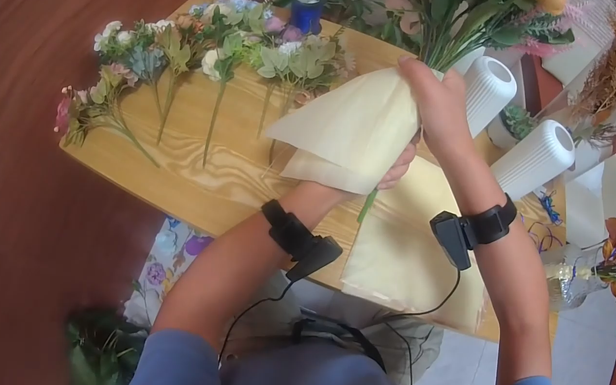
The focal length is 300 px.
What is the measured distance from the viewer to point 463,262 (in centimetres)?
30.5

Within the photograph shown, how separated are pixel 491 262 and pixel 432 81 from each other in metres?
0.211

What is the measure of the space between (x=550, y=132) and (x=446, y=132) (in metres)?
0.297

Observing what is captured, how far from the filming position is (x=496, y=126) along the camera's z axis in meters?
0.593

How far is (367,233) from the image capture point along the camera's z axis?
482 mm

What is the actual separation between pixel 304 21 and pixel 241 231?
1.810ft

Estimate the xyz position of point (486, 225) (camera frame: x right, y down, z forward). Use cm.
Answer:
(19.3, 3.6, 28.0)

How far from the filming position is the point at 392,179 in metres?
0.340

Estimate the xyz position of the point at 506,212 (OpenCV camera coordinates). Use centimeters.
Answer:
(21.4, 2.1, 27.0)

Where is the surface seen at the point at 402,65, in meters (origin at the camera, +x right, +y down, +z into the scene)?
(0.101, -0.136, 0.289)

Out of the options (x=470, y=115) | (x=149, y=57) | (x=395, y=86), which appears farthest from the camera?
(x=149, y=57)

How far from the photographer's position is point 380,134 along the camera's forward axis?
0.969 feet

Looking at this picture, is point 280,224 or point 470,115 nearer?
point 280,224

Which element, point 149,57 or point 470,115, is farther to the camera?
point 149,57

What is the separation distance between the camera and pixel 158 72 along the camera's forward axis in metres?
0.558

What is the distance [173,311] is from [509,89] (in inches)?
23.49

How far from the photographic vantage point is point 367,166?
306mm

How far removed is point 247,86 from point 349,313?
0.891m

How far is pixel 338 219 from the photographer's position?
496 mm

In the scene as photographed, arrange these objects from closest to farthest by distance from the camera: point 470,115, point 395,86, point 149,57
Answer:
point 395,86
point 470,115
point 149,57

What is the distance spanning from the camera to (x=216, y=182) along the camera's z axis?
49.7 cm

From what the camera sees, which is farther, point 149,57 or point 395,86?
point 149,57

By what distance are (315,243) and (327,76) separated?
0.375 m
